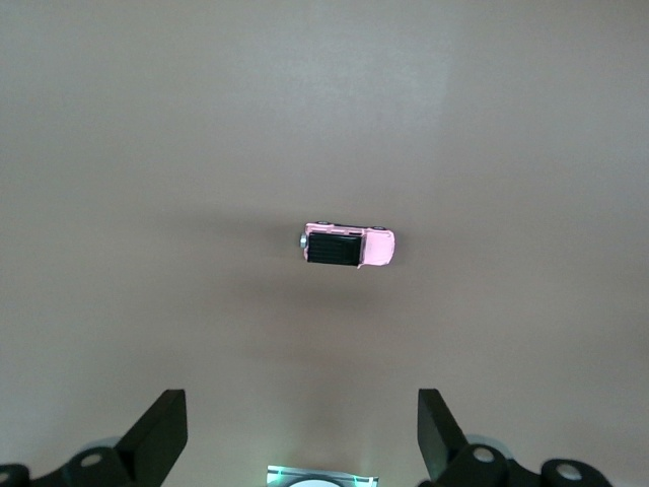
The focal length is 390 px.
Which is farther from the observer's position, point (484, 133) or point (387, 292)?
point (387, 292)

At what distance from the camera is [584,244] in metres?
0.57

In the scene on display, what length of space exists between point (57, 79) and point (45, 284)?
29.5 cm

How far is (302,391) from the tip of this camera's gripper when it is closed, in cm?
49.8

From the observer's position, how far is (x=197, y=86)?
0.51 m

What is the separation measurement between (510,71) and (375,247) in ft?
0.94

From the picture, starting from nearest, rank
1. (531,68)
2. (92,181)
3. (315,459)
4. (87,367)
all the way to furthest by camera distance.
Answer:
(531,68) < (92,181) < (87,367) < (315,459)

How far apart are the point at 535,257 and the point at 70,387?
0.76 m

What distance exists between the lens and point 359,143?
0.53 meters

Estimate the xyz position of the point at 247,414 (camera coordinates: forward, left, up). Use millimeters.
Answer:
(644, 131, -274)

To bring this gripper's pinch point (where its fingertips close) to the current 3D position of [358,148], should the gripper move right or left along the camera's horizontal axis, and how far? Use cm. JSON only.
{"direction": "right", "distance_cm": 5.2}

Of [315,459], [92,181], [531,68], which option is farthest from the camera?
[315,459]

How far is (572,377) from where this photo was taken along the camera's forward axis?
0.62 meters

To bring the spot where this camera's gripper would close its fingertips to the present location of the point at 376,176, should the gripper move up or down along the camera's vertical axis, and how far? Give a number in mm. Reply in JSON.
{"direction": "up", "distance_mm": 162}

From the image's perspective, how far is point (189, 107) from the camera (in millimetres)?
520

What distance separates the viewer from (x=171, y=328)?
0.60 m

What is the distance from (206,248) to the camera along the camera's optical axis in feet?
1.88

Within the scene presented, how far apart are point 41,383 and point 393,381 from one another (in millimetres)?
570

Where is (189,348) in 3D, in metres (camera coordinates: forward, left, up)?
(0.614, 0.217, -0.158)

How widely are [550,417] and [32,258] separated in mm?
848

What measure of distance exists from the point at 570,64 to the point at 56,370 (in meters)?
0.88

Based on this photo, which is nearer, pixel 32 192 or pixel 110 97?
pixel 110 97

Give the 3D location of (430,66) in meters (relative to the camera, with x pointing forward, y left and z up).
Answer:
(0.506, -0.133, 0.235)

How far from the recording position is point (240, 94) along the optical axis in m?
0.52

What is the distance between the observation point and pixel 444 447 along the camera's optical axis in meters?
0.11

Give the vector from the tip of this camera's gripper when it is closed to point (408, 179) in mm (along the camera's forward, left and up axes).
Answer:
(380, -122, 158)
